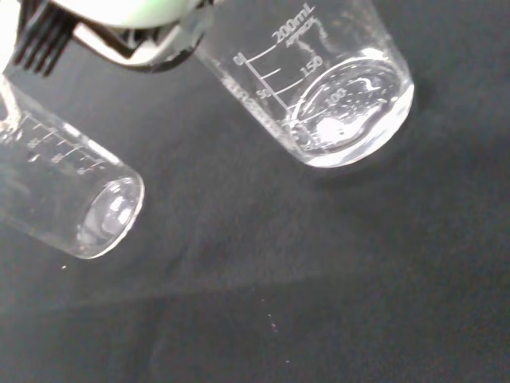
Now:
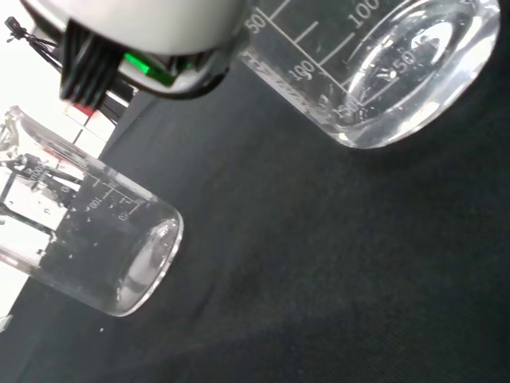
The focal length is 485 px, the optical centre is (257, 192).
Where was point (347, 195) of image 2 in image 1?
[300, 197]
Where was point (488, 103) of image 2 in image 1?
[398, 157]
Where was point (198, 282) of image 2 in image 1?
[169, 240]
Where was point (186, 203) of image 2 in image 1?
[141, 164]
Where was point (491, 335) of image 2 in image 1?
[390, 305]
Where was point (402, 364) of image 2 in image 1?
[339, 316]
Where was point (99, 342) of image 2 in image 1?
[63, 278]
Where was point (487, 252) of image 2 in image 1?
[391, 257]
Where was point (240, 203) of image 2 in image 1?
[202, 179]
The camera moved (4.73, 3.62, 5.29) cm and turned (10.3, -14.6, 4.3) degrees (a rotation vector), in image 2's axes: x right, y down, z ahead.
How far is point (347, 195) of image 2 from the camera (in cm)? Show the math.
In image 1: (300, 197)
Lens distortion: small
Without the rotation = (300, 197) rotated by (-10.3, 14.6, -4.3) degrees = (436, 280)
Disparity in x = 436 - 347 = 89 px
Pixels from centre = 436 - 257 = 179 px
Depth = (focal length * move right - pixels from centre * move ahead) / disparity = (485 * 4.73 - 179 * 5.29) / 89 = (2294.05 - 946.91) / 89 = 1347.14 / 89 = 15.1 cm
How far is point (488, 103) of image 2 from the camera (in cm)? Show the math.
In image 1: (398, 157)
Lens distortion: small
Without the rotation = (398, 157) rotated by (-10.3, 14.6, -4.3) degrees = (547, 229)
Disparity in y = 229 - 103 = 126 px
Pixels from centre = 229 - 192 = 37 px
Depth = (focal length * move down - pixels from centre * move ahead) / disparity = (485 * 3.62 - 37 * 5.29) / 126 = (1755.7 - 195.73) / 126 = 1559.97 / 126 = 12.4 cm
